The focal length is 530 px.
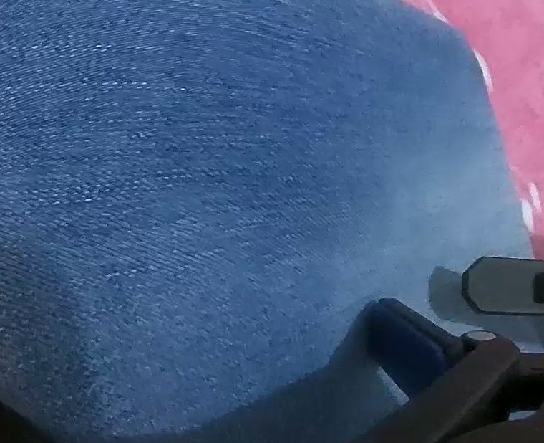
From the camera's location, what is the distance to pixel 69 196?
83mm

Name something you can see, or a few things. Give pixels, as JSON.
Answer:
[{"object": "folded denim garment", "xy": [188, 152]}]

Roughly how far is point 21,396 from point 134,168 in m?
0.044

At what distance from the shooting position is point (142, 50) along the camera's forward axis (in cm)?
9.2

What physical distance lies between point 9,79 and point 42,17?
0.041ft

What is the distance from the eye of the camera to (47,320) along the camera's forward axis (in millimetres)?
80

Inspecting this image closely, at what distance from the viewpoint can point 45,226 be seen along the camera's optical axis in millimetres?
81

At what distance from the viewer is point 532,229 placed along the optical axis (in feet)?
1.021

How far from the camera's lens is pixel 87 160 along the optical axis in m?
0.086

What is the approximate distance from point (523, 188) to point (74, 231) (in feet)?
0.972

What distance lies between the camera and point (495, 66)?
0.309 metres

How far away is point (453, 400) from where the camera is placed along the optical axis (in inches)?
3.07

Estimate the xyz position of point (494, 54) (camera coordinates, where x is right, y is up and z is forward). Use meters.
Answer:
(0.145, 0.103, 0.311)

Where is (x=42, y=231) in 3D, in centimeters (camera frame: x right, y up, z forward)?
(-3.6, -0.2, 8.0)

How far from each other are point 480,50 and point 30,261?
29.6cm
